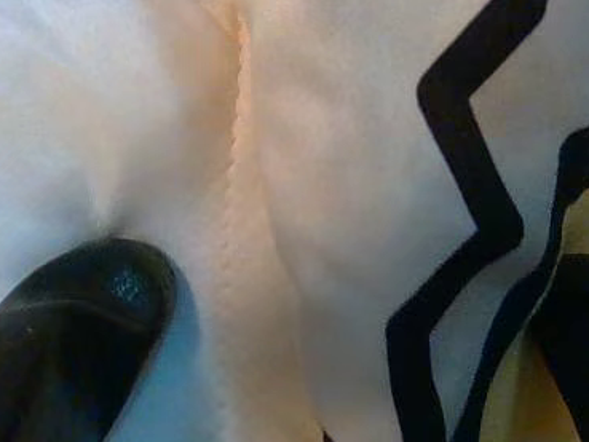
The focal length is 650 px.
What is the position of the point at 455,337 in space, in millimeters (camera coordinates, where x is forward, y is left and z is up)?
(77, -19, -14)

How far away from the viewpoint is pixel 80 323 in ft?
0.254

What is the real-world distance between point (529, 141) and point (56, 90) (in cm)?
6.3

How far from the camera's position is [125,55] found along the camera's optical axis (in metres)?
0.088

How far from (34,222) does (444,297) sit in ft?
0.191

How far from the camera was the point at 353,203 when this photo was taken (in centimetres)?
7.3

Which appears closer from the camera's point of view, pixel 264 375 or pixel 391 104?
pixel 391 104

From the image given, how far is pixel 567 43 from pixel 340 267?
1.36 inches

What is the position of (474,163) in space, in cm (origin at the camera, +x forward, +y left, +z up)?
(6.9, -1.9, 0.6)

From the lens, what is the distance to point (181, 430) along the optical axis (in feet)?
0.318

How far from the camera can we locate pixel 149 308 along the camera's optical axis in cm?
8.8

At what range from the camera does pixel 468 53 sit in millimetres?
67

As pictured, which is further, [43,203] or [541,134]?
[43,203]

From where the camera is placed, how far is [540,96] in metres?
0.069

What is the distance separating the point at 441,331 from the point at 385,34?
0.113 ft

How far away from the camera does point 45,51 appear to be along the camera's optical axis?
0.292 feet

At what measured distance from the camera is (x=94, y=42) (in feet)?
0.288

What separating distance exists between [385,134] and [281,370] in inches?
1.73

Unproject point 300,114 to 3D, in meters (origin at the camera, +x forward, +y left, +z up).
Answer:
(0.074, -0.001, 0.012)

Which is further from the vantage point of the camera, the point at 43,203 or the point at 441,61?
the point at 43,203
